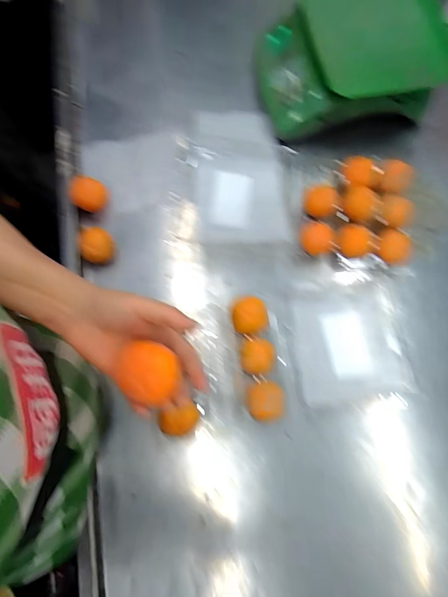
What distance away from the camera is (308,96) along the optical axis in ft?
1.851

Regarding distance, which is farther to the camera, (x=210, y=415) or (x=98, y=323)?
(x=210, y=415)

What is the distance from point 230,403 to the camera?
1.564ft

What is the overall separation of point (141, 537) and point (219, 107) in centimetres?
73.5

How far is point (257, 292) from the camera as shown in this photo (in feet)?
1.703

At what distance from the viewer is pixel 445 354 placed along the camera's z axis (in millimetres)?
499

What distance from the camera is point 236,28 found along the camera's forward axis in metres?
0.699

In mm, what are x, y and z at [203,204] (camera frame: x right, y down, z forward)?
(-36, -163, 578)

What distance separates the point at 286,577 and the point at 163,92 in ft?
2.793

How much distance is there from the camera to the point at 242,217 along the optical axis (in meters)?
0.556

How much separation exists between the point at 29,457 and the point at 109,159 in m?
0.526

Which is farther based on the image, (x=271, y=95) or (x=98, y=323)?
(x=271, y=95)

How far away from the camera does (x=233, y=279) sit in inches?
20.78

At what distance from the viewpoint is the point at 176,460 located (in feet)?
1.525

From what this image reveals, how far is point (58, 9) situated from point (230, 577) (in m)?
1.021

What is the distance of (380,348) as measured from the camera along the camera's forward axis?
49.7 centimetres

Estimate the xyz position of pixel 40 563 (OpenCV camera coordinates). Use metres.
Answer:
(-0.211, 0.306, 0.358)

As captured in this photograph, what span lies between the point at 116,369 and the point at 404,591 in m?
0.471

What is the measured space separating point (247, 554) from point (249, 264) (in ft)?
1.384

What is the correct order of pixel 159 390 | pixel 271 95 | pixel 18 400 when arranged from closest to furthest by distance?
pixel 18 400 → pixel 159 390 → pixel 271 95

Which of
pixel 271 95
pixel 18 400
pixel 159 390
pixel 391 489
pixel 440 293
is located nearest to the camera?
pixel 18 400

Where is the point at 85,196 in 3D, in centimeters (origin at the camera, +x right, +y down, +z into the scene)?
(-22.7, -16.6, 54.9)

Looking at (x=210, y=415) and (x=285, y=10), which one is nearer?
(x=210, y=415)
